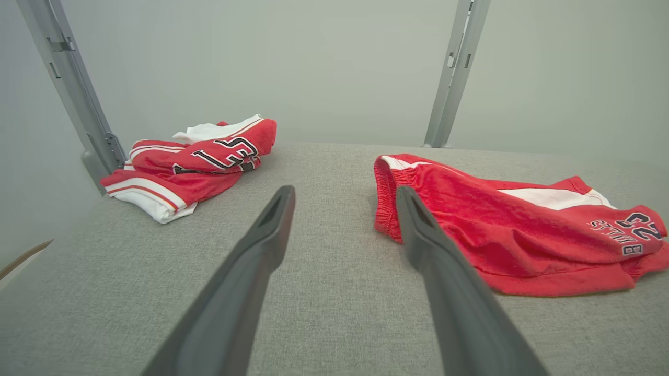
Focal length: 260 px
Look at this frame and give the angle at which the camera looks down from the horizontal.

39 deg

